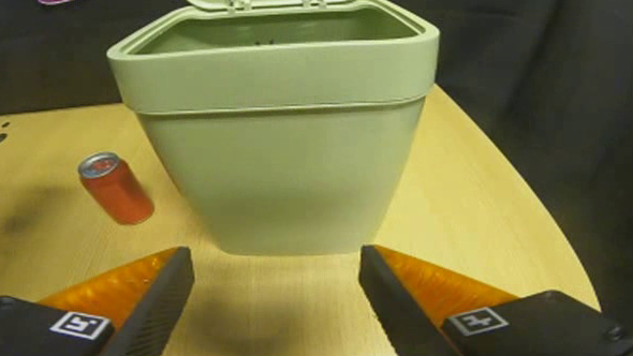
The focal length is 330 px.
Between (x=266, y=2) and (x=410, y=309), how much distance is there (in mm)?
313

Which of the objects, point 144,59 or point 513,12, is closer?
point 144,59

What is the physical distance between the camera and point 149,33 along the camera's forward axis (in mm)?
196

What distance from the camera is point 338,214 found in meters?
0.270

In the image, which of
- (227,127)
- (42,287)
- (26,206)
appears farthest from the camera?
(26,206)

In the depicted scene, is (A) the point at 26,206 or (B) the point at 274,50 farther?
(A) the point at 26,206

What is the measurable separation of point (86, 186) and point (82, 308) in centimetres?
28.8

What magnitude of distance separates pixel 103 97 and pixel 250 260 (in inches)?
21.51

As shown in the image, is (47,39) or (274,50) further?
(47,39)

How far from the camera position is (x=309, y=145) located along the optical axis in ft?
0.641

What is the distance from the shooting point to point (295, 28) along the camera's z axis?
0.309m

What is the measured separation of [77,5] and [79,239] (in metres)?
0.448

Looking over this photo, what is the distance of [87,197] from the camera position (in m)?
0.397

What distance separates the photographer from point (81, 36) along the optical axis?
426mm

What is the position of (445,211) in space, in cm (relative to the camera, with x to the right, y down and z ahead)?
(16.6, 5.2, 38.8)

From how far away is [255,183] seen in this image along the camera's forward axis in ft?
0.745

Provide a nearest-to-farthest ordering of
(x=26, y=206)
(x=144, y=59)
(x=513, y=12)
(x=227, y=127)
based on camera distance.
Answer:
1. (x=144, y=59)
2. (x=227, y=127)
3. (x=26, y=206)
4. (x=513, y=12)

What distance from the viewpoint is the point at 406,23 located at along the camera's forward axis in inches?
7.90

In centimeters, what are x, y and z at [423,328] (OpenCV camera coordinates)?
(3.5, 5.4, 8.6)

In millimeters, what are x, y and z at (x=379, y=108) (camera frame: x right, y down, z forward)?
(36, -42, 175)

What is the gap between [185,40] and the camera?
271 millimetres

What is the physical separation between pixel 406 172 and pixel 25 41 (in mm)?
772

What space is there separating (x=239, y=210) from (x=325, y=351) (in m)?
0.172
